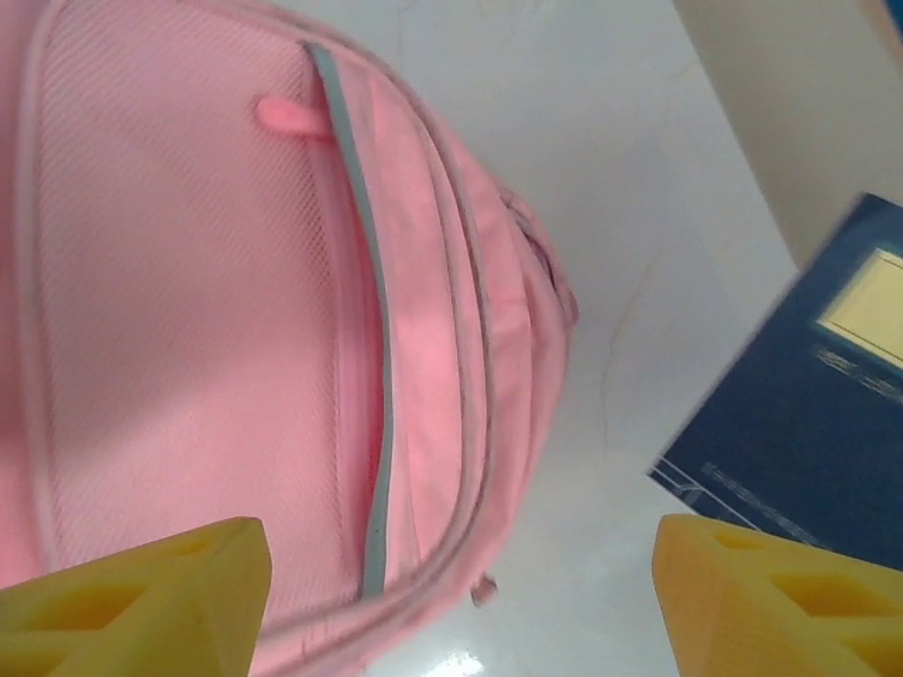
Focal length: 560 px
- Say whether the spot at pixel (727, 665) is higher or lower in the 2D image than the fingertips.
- Lower.
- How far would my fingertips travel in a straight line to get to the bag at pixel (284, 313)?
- 0.119 metres.
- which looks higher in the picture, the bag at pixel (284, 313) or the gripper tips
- The bag at pixel (284, 313).
